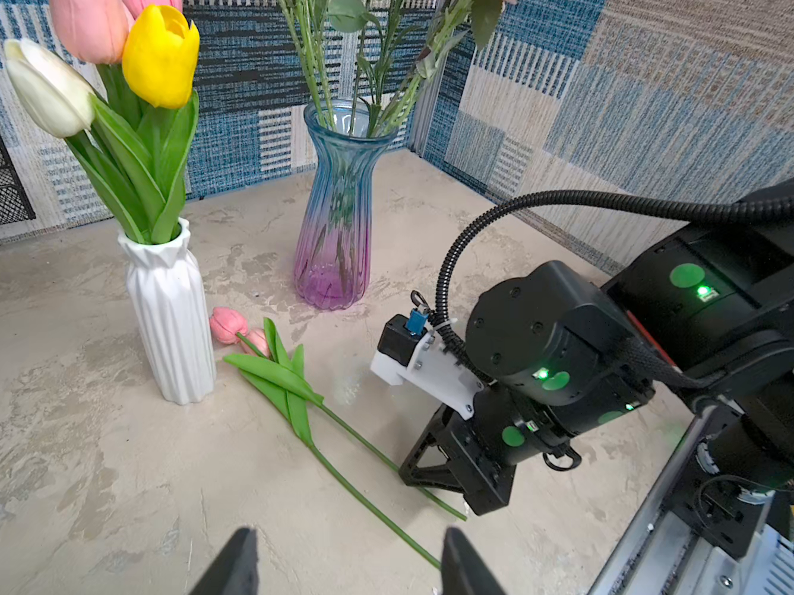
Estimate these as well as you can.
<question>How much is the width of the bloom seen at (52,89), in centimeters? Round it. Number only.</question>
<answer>3</answer>
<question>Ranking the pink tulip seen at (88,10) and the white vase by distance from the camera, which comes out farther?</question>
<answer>white vase</answer>
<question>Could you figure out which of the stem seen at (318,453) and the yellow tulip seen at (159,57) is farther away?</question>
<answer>stem</answer>
